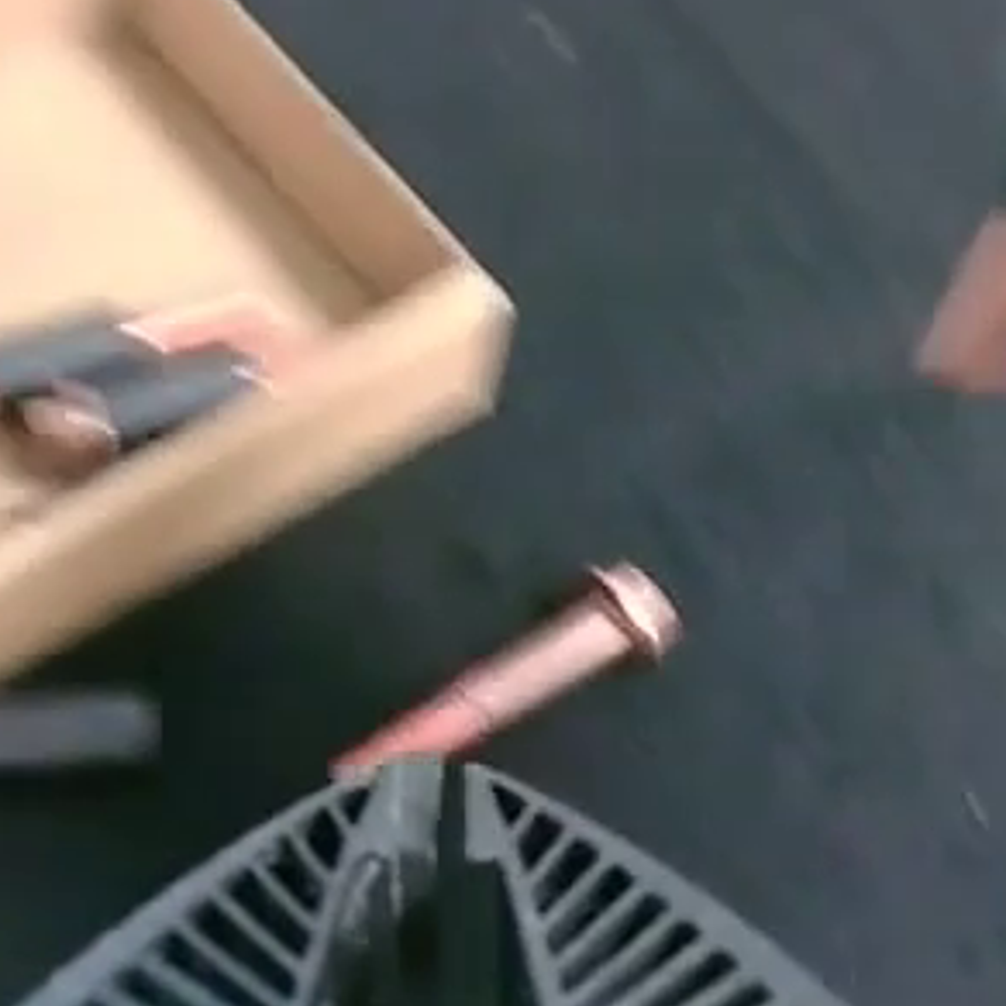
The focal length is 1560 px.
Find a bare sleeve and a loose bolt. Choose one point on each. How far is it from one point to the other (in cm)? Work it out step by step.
Bare sleeve: pixel (49, 732), depth ≈ 31.0 cm
Loose bolt: pixel (521, 666), depth ≈ 33.3 cm
Difference across the image ≈ 9.3 cm
Depth difference = 33.3 - 31.0 = 2.3 cm
Total distance = sqrt(difference across the image^2 + depth difference^2) = sqrt(9.3^2 + 2.3^2) = 9.6 cm
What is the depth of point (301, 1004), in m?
0.100
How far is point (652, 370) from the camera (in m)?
0.387
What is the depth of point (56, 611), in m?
0.319
